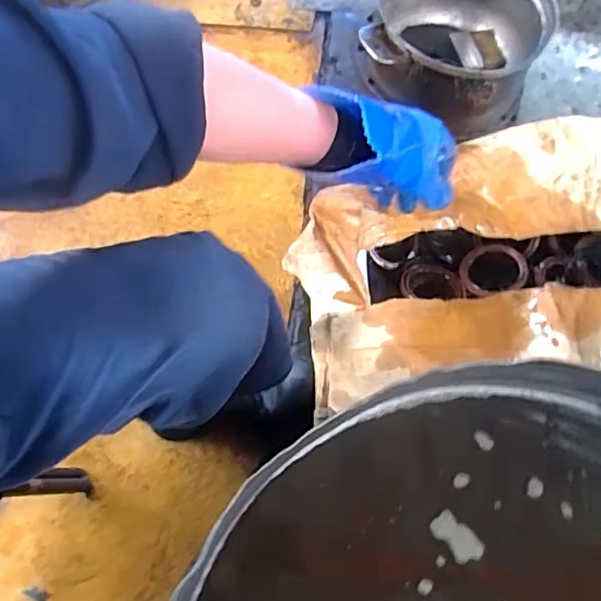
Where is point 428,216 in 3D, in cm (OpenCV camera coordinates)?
(16.7, -11.5, 77.2)

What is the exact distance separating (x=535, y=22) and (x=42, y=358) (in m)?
0.750

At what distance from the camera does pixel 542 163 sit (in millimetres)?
832

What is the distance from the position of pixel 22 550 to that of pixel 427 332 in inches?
24.21

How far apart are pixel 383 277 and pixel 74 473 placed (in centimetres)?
50.9

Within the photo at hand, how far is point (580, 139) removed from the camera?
0.813 meters

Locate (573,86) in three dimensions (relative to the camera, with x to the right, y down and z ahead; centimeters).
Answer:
(46.9, -37.5, 101.3)

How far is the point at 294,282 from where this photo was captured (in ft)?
2.933

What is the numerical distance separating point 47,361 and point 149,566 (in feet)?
1.604

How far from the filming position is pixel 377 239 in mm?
734

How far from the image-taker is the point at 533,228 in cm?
83.3

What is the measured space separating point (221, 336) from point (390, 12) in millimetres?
613

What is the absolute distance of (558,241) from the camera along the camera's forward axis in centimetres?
82.3

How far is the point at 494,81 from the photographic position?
0.713 m

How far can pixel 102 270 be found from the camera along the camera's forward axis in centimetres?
39.6

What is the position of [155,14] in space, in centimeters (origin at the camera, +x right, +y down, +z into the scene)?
(-8.7, -17.1, 32.6)

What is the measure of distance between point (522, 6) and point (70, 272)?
693 millimetres

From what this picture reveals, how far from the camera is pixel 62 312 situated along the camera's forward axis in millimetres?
381
